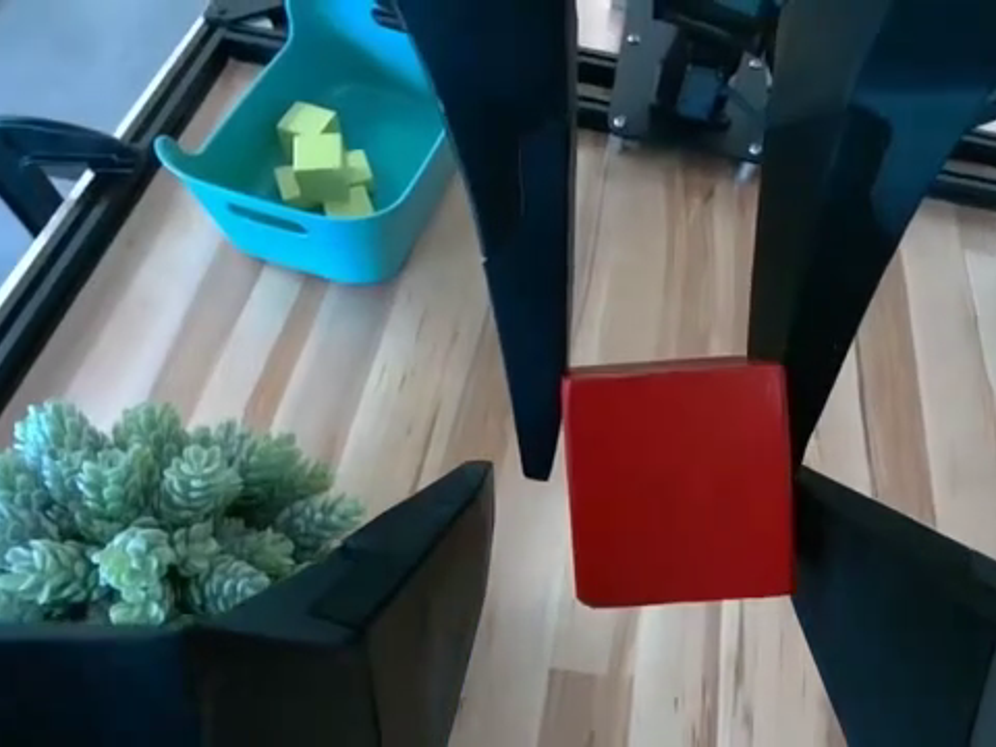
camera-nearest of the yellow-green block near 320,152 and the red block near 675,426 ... the red block
